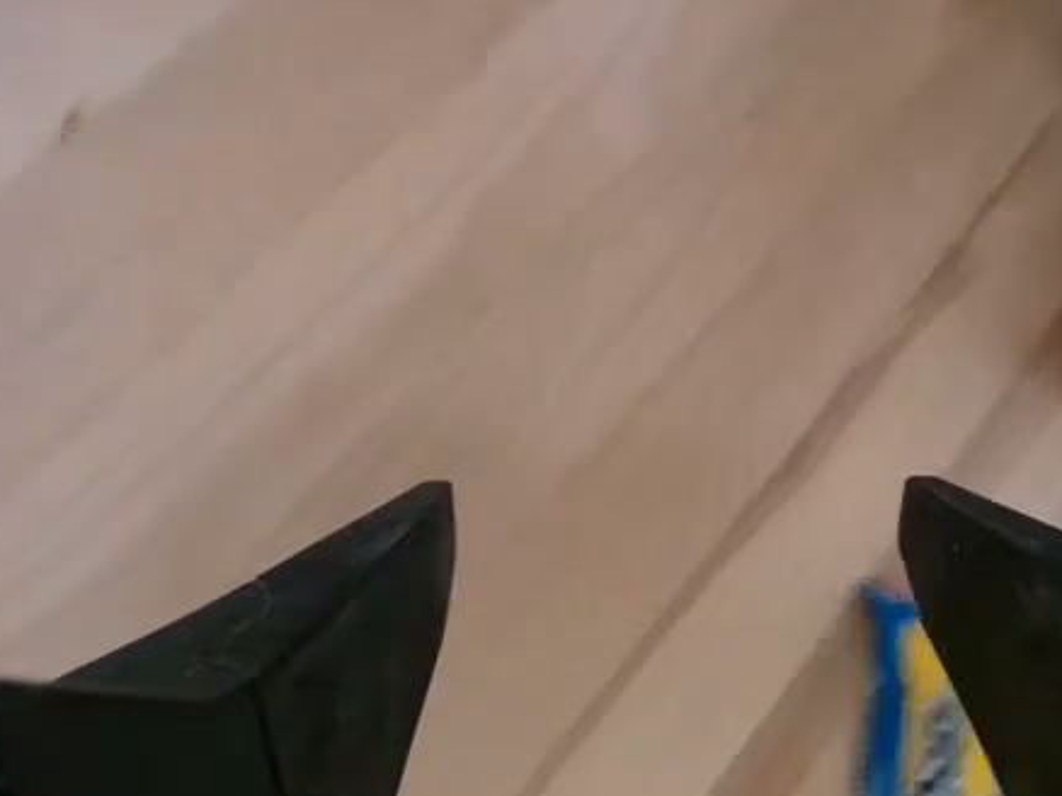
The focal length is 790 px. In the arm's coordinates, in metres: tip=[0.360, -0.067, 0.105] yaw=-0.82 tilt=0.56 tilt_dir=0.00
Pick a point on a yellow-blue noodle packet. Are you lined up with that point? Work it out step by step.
Yellow-blue noodle packet: at (925, 760)
Going straight down, the gripper lands at: (491, 476)
Gap right in the image ≈ 0.119 m
Gap up in the image ≈ -0.084 m
Image right, in the arm's axes = (cos(yaw), sin(yaw)) = (cos(-0.82), sin(-0.82)) = (0.682, -0.731)
Image up, in the arm's axes = (-sin(yaw), cos(yaw)) = (0.731, 0.682)
Move = gap right × image right + gap up × image up = 0.119 × (0.682, -0.731) + (-0.084) × (0.731, 0.682) = (0.020, -0.144) m
Goal = tip + move = (0.360, -0.067) + (0.020, -0.144) = (0.380, -0.211) m
Distance to move = √(0.020² + (-0.144)²) = 0.145 m
Lined up (within 0.02 m)? 0.145 ≥ 0.02, so no
